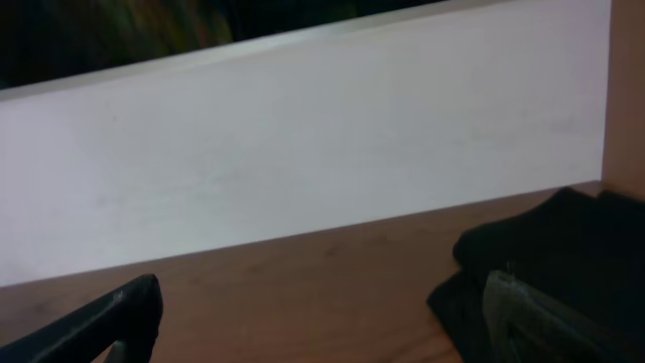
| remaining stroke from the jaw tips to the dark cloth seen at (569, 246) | 231 millimetres |
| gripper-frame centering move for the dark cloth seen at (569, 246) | 280 millimetres to the right; 148 millimetres down |
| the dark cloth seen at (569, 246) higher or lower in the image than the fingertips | higher |
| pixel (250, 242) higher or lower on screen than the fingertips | higher |
